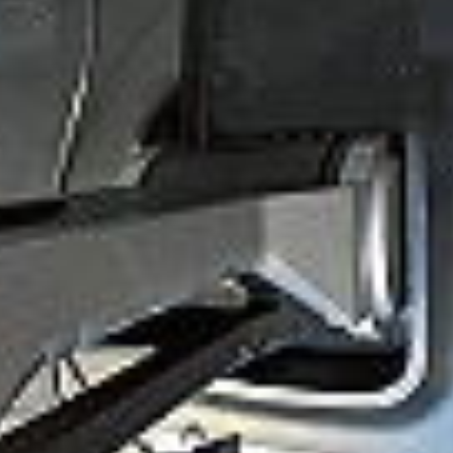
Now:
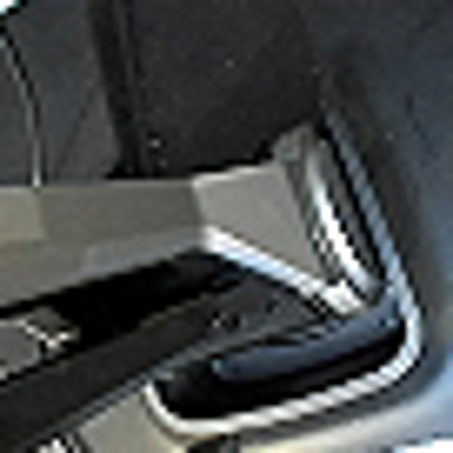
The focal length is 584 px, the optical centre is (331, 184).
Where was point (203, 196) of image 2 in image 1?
[269, 218]
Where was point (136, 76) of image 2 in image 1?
[219, 0]
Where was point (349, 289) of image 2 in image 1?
[371, 325]
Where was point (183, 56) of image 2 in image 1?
out of view
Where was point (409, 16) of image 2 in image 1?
out of view
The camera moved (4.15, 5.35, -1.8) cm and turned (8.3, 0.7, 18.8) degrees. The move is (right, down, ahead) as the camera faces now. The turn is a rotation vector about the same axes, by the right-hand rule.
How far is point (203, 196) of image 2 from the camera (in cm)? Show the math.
In image 1: (269, 218)
Lens distortion: small
Without the rotation = (269, 218) rotated by (-8.3, -0.7, -18.8) degrees = (289, 323)
Parallax in y = 323 - 196 = 127 px
Pixels from centre = 323 - 184 = 139 px
Depth = (focal length * move down - pixels from centre * move ahead) / parallax = (584 * 5.35 - 139 * (-1.8)) / 127 = (3124.4 - (-250.2)) / 127 = 3374.6 / 127 = 26.6 cm
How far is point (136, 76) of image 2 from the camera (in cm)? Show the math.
In image 1: (219, 0)
Lens distortion: small
Without the rotation = (219, 0) rotated by (-8.3, -0.7, -18.8) degrees = (177, 133)
Parallax in y = 133 - 76 = 57 px
Pixels from centre = 133 - 184 = -51 px
Depth = (focal length * move down - pixels from centre * move ahead) / parallax = (584 * 5.35 - (-51) * (-1.8)) / 57 = (3124.4 - 91.8) / 57 = 3032.6 / 57 = 53.2 cm
